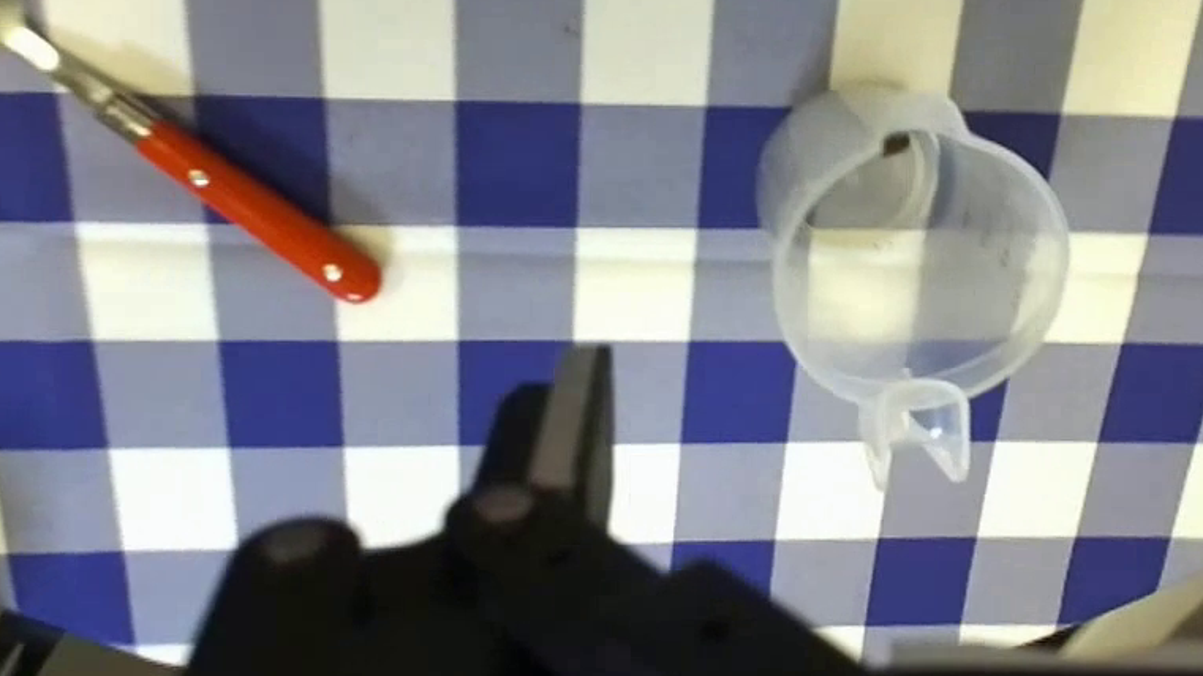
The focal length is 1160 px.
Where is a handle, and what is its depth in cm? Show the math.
Position in the image: (182, 157)
Opposite edges: (149, 132), (376, 294)
Apparent size = √((376 − 149)² + (294 − 132)²) = 279 px
Actual size ≈ 8.5 cm
Distance from the camera = focal length × actual size ÷ apparent size = 1160 × 8.5 ÷ 279 = 35.3 cm
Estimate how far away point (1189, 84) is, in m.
0.41
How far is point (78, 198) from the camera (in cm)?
37.2
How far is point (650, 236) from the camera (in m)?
0.40
